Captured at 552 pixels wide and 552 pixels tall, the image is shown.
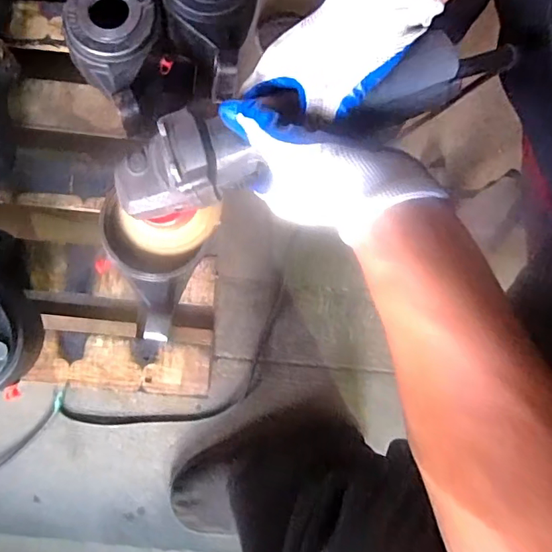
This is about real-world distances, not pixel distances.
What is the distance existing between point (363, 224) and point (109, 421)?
0.508 meters

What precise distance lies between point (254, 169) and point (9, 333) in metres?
0.298

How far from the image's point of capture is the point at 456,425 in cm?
25.1

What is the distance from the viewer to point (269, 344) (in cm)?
71.7

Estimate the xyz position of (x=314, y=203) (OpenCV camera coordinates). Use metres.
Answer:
(0.024, -0.050, 0.345)

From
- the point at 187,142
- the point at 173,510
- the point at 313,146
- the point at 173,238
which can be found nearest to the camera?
the point at 313,146

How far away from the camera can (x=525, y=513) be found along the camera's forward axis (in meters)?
0.226

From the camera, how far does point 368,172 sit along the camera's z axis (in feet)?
1.001

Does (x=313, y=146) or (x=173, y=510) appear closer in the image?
(x=313, y=146)

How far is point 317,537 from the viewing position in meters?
0.297

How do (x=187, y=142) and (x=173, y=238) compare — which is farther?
(x=173, y=238)

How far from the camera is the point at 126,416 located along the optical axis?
677 mm

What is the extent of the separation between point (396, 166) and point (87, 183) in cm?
41.6

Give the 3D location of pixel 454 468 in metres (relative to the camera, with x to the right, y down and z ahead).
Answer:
(0.074, 0.080, 0.244)

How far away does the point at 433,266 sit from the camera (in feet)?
0.922

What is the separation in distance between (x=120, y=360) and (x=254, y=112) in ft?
1.179

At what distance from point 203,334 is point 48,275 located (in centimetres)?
21.4

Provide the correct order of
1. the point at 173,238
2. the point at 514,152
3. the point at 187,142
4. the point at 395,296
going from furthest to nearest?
the point at 514,152 > the point at 173,238 > the point at 187,142 > the point at 395,296

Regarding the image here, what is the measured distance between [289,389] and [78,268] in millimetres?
323

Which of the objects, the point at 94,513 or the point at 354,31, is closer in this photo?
the point at 354,31

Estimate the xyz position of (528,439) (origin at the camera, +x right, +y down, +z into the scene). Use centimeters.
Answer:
(10.1, 6.5, 23.8)

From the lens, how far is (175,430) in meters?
0.686

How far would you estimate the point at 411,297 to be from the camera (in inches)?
11.04
